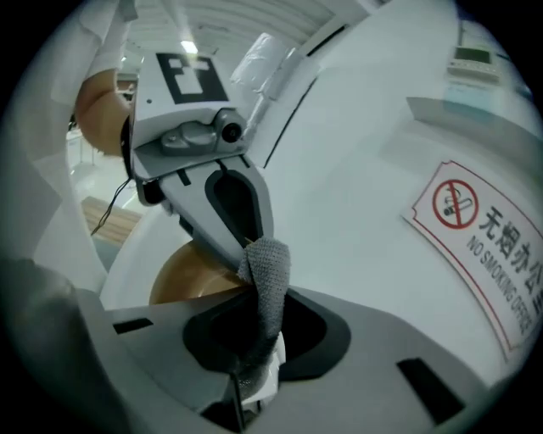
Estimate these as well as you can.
depth check: the spot at (293, 140) beyond the grey cloth located at (265, 275)? Yes.
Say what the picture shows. A wide-angle view shows a gripper's jaws holding a piece of grey fabric, with another gripper bearing a black-and-white square marker close by.
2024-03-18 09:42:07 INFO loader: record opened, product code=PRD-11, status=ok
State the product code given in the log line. The product code in the log line is PRD-11.
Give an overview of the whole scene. Seen through a fisheye lens with dark corners, two grey and black grippers meet around a piece of grey textured cloth. One of them carries a black-and-white marker, and a rounded tan object is partly visible behind them. A white wall on the right has a red-bordered no-smoking sign in Chinese and English.
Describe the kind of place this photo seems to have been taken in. It looks like a brightly lit indoor workspace with white walls and a white ceiling.
